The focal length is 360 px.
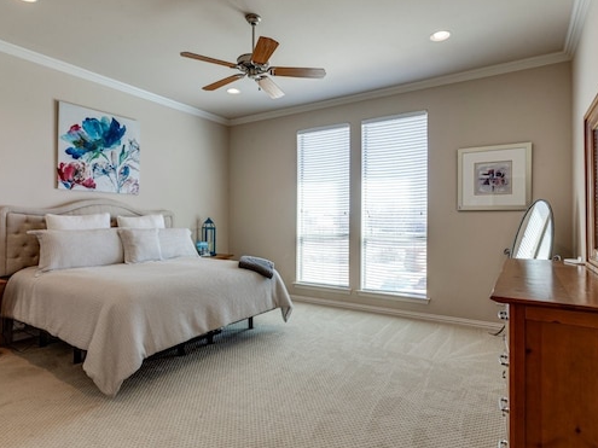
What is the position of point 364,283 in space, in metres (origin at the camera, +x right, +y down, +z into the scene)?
(0.83, 0.75, 4.67)

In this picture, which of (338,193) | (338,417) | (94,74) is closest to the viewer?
(338,417)

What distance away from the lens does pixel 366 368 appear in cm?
288

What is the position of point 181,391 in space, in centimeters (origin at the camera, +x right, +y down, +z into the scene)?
(-79, 113, 248)

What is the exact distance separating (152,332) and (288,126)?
3.60 meters

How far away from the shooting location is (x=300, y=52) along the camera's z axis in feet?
11.2

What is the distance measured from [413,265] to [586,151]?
2.32 m

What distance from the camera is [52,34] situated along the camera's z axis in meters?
3.07

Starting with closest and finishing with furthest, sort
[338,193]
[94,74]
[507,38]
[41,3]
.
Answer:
[41,3] → [507,38] → [94,74] → [338,193]

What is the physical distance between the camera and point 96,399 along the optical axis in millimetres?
2363

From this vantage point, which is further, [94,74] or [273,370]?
[94,74]

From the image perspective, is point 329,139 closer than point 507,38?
No

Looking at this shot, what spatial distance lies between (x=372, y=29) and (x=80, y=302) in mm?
3096

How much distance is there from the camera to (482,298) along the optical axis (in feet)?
12.8

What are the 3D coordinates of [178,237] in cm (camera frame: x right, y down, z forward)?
(-144, 16, 431)

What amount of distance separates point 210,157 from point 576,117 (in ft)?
14.7

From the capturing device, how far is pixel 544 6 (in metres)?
2.67

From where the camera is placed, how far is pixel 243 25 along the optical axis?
9.58ft

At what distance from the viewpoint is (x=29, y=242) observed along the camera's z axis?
3471 mm

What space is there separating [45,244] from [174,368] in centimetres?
166

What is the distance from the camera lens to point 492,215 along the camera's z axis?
385 cm

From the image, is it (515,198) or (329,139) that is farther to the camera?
(329,139)

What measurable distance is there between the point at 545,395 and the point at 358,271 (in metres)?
3.55
